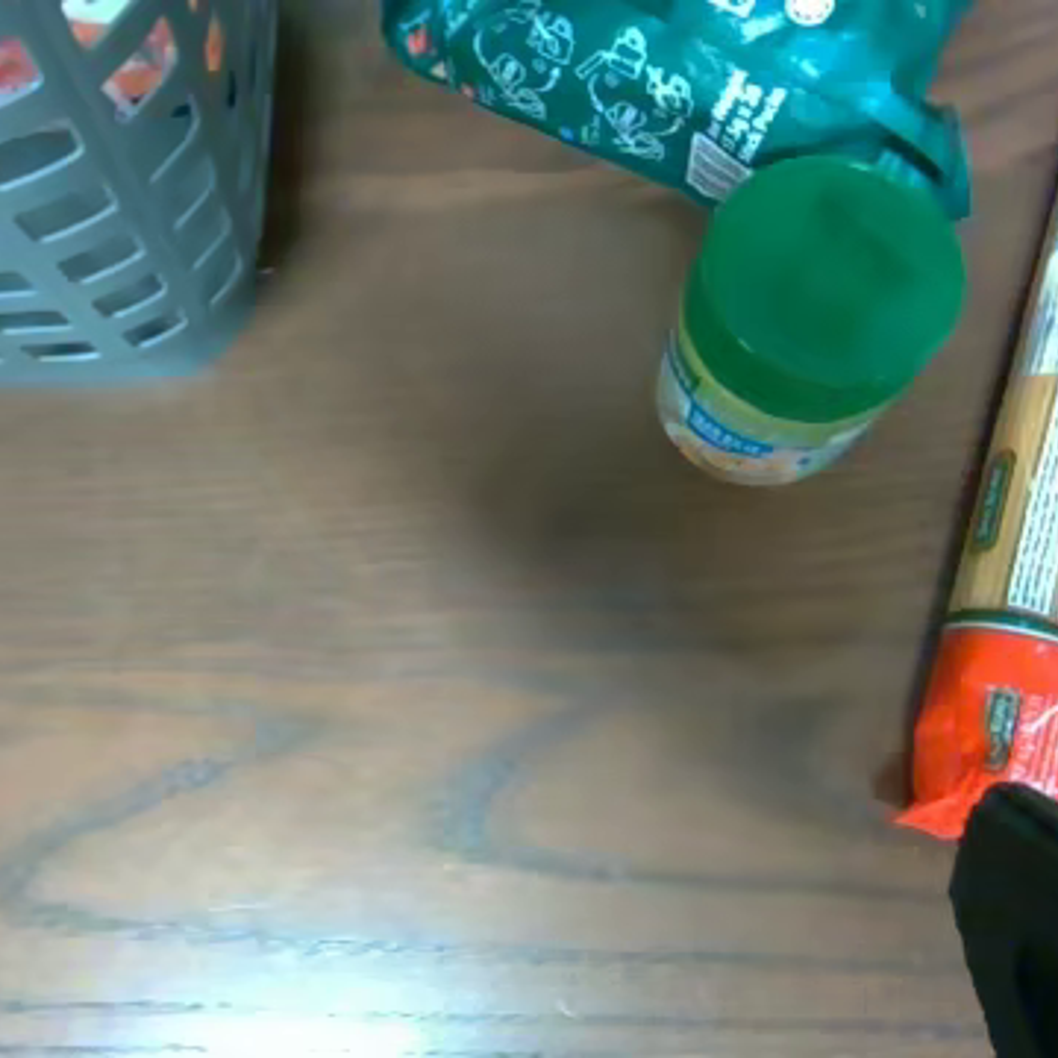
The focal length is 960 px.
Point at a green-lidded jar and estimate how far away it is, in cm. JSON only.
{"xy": [827, 289], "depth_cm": 23.7}
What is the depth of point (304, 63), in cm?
37.0
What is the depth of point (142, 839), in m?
0.29
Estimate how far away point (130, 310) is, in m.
0.27
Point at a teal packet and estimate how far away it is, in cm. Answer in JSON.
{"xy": [695, 89], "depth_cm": 28.2}
